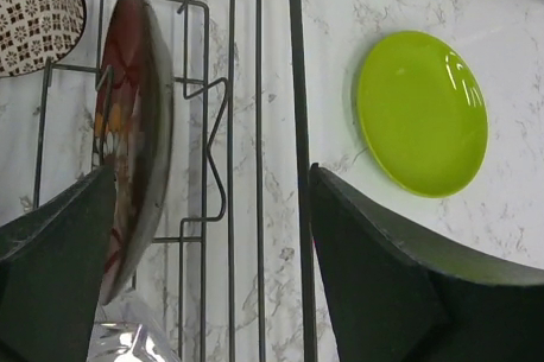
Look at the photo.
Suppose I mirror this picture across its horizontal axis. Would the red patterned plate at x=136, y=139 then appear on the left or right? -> Left
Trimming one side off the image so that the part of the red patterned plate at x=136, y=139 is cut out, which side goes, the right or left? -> Left
